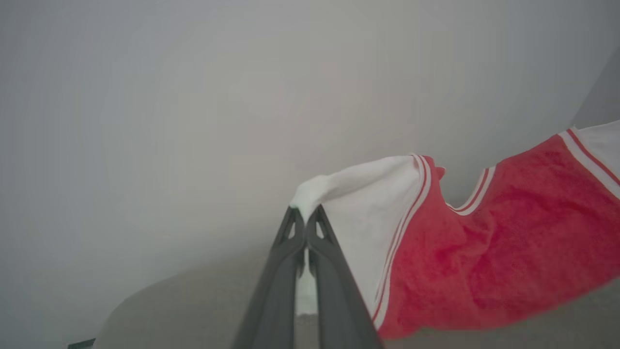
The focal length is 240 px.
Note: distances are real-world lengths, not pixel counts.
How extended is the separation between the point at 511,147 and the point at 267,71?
1.689 ft

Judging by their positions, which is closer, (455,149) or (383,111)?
(383,111)

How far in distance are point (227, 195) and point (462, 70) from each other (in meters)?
0.410

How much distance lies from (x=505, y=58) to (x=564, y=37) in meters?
0.120

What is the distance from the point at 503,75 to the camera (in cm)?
37.3

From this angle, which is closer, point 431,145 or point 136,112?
point 136,112

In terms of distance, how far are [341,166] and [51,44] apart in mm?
379

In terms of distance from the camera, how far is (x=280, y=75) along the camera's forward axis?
29.4 cm

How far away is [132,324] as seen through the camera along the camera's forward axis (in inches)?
11.26

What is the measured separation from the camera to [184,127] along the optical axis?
0.303 m

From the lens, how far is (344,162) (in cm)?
39.7

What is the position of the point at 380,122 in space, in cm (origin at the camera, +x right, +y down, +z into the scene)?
(11.2, -6.9, 36.9)

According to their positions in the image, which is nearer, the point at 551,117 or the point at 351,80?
the point at 351,80

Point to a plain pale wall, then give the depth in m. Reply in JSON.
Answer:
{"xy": [193, 97], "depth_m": 0.284}

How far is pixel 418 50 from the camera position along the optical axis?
31.5cm

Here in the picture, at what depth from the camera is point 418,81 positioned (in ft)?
1.126

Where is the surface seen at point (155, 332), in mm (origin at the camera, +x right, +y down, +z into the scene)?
(-182, 198, 271)

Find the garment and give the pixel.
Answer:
[484,252]

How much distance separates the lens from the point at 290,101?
0.315m
